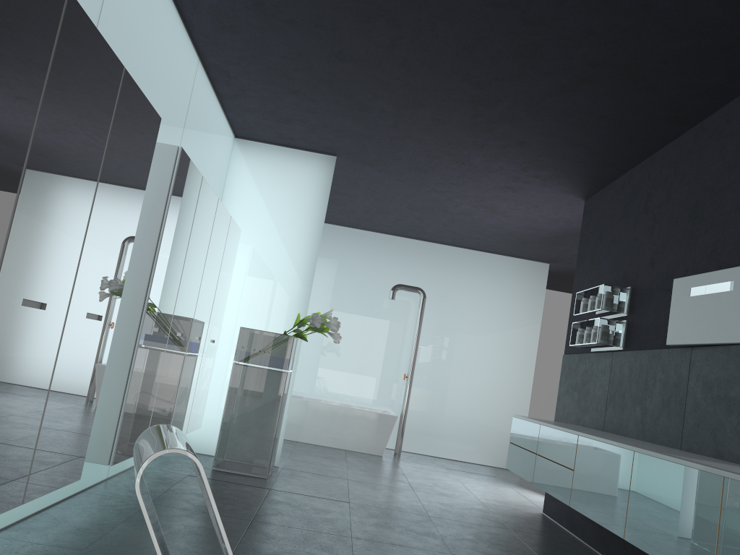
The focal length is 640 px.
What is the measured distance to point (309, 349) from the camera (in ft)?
37.3

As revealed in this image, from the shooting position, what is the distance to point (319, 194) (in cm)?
778

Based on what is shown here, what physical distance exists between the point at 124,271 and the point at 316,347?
767 cm

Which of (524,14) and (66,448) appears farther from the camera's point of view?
(524,14)

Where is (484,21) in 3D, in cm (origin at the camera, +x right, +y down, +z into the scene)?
(80, -189, 448)

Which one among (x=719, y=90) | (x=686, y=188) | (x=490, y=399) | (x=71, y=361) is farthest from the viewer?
(x=490, y=399)

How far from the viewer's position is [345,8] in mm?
4617

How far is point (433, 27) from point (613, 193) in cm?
336

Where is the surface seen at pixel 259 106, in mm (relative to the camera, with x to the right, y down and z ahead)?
(-1158, -1943, 6735)

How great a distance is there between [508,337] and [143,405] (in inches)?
317

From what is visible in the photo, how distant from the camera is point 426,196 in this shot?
8915 mm

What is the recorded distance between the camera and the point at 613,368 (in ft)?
20.3

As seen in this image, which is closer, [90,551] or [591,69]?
[90,551]

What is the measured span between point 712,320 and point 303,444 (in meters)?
6.71

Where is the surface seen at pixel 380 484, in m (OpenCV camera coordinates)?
(0.12, 2.25, 7.46)

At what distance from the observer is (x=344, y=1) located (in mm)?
4526

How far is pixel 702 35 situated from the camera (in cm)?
420

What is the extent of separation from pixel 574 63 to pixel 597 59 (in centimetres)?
18

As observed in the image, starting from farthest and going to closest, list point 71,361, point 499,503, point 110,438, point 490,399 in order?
1. point 490,399
2. point 499,503
3. point 110,438
4. point 71,361

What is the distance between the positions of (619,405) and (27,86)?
534 centimetres

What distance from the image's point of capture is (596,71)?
16.0ft

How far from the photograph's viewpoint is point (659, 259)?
569 centimetres

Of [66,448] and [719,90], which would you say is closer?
[66,448]
